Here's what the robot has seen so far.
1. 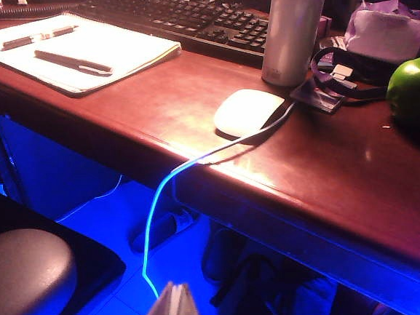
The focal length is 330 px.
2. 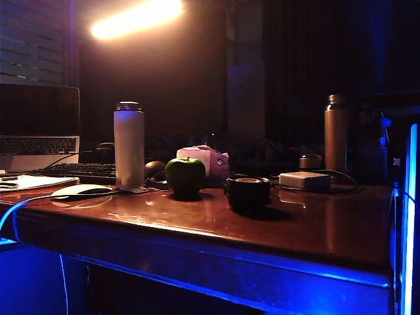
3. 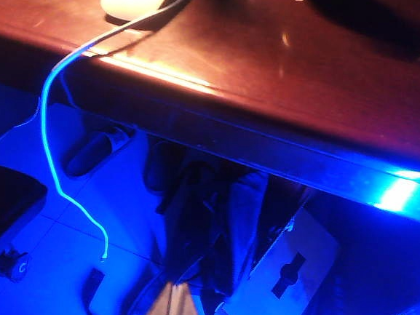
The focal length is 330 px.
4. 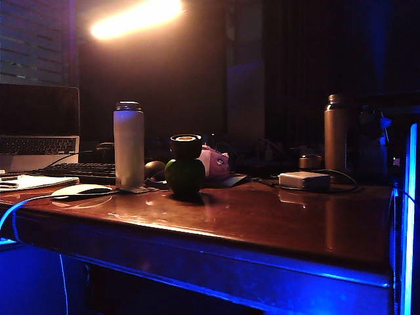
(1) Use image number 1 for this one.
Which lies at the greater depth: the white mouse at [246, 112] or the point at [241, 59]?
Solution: point at [241, 59]
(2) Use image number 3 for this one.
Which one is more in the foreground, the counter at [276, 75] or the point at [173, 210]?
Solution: counter at [276, 75]
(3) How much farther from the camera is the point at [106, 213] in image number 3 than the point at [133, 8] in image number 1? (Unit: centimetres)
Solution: 40.7
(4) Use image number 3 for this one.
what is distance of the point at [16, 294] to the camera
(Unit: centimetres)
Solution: 90.7
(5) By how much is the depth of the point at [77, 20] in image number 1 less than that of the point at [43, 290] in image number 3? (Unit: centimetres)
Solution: 26.4
